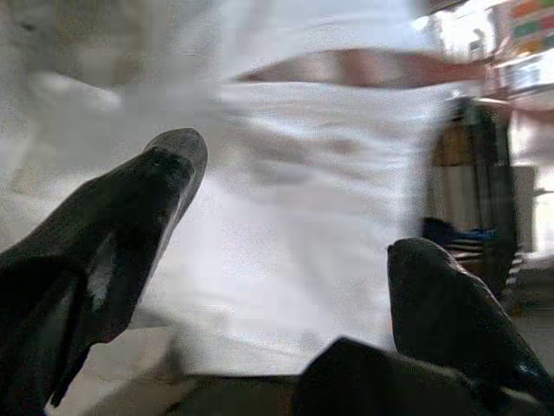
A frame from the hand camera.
Question: How far off is pixel 398,335 from whoever took this picture (centimeters)? Just the number.
Answer: 8.4

Question: If I'm looking through this camera, how far away is pixel 353,395 (centimeters)? Just the number.
Answer: 5.6

Question: Which of pixel 389,269 and pixel 520,353 is at the greater distance from the camera?
Answer: pixel 389,269

Question: the camera and pixel 426,251 less than 4.5 centimetres apart? Yes or no?
Answer: No

Question: Tell me the distance from the viewpoint to pixel 421,249. (Unit: centimeters) Just the number.
Answer: 9.4

